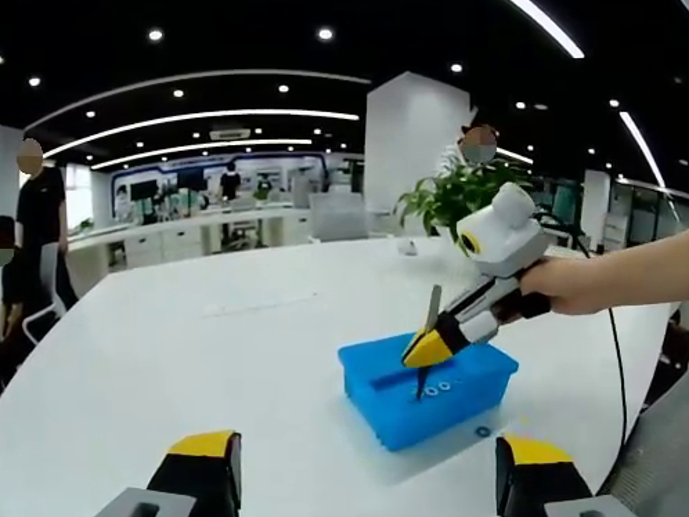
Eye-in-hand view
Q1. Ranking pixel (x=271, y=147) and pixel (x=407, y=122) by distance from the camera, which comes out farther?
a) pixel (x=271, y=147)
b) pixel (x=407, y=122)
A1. a)

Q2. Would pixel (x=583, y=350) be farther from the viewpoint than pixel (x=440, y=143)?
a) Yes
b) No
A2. b)

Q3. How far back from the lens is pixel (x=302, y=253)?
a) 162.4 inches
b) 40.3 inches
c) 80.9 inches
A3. b)

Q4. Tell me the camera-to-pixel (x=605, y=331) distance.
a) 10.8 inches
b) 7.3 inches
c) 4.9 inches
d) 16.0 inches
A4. d)

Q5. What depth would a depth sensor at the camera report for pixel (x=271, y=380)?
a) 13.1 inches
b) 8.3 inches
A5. a)

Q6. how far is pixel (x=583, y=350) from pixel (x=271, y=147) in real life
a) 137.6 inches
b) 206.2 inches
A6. b)

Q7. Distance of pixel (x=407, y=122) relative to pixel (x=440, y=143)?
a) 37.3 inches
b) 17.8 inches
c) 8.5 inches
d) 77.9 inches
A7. b)

